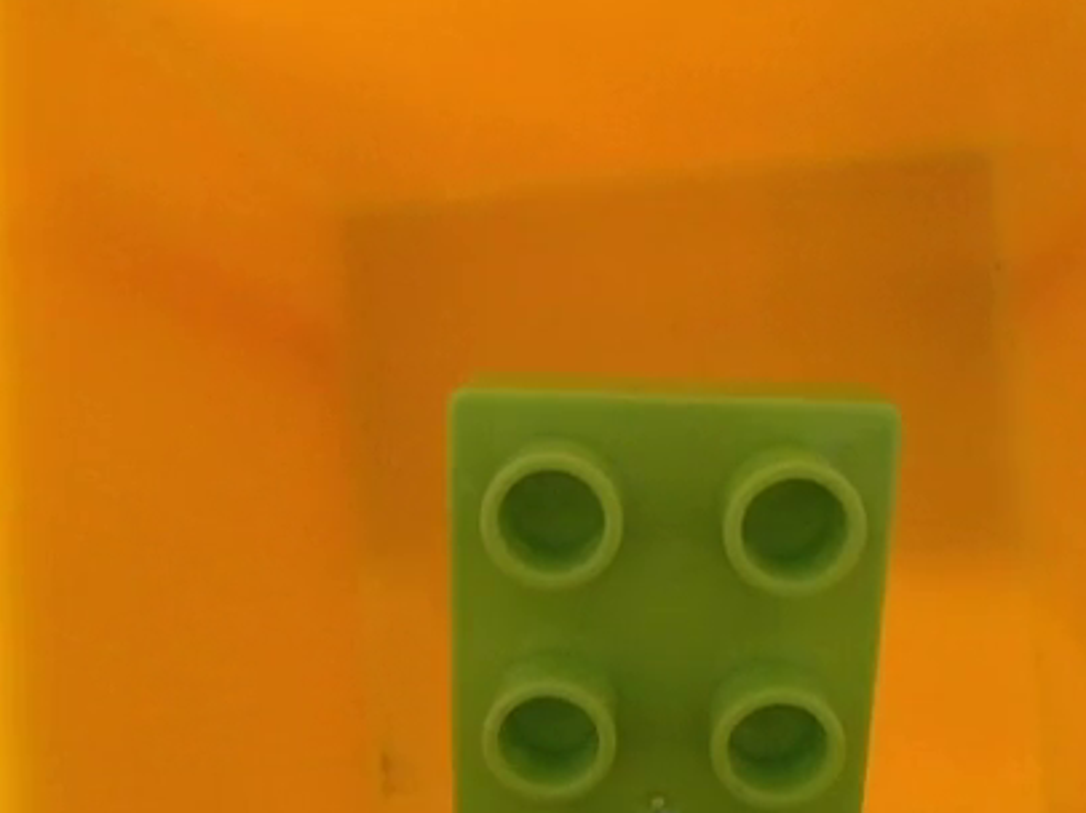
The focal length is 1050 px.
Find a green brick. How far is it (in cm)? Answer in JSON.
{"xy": [672, 557], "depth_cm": 7.2}
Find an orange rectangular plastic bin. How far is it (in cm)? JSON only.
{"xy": [1057, 161], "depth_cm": 13.5}
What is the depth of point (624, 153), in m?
0.149
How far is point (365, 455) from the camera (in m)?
0.156
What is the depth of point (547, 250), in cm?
15.6
